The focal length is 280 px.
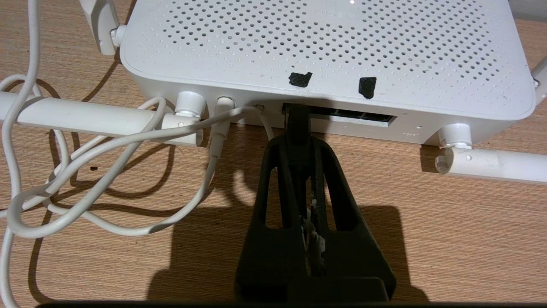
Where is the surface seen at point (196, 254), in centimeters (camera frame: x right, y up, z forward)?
(-3.5, -4.5, 12.6)

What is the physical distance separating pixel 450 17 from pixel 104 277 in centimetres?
20.4

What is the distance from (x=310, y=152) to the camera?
11.0cm

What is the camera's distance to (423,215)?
0.456 ft

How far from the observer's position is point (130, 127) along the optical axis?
0.12 m

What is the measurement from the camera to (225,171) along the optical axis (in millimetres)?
141

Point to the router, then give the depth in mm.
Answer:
[324, 47], 128 mm

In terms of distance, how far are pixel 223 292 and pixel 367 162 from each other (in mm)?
95

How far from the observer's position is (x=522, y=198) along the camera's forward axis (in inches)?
5.70

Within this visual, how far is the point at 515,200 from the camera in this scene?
14.4 cm

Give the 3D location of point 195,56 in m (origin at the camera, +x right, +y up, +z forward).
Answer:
(-0.034, 0.044, 0.123)

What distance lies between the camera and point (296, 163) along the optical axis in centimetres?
10.7

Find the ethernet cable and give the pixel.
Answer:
(188, 129)

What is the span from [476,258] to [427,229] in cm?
2.6

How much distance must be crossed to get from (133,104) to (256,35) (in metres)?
0.08

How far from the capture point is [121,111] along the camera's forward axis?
0.12m
